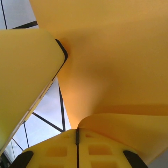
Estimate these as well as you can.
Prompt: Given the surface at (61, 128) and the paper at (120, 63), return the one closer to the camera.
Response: the paper at (120, 63)

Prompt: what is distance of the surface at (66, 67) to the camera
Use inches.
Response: 4.1 in

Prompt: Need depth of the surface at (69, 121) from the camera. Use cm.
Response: 11.7 cm

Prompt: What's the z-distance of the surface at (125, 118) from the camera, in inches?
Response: 3.0 in

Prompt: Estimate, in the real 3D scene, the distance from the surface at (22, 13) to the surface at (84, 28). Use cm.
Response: 8.3 cm

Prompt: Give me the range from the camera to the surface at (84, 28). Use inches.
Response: 3.3 in

